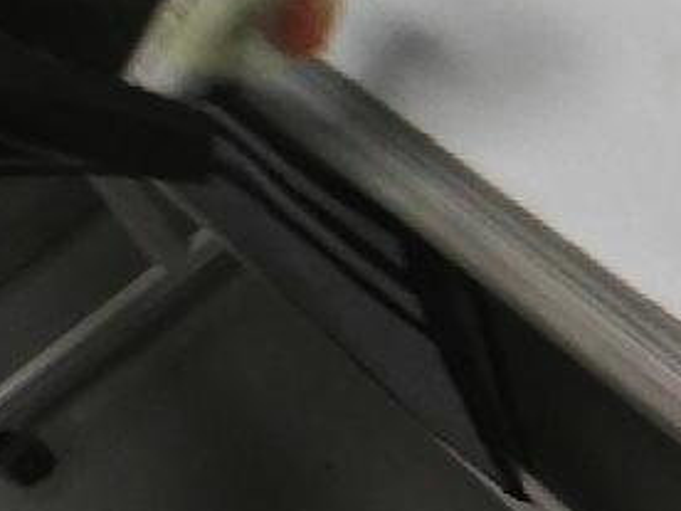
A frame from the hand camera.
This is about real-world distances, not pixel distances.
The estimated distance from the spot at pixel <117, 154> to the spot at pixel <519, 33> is 0.09 m.
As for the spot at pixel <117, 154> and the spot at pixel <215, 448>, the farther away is the spot at pixel <215, 448>.
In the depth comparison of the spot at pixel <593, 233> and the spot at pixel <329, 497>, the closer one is the spot at pixel <593, 233>.
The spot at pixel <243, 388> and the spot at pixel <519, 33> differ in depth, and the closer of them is the spot at pixel <519, 33>.
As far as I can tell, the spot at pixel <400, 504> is 1.27 m from the camera.
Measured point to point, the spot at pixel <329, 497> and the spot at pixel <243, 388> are 0.18 m apart.
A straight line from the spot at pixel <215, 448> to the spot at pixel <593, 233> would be 1.16 m long.
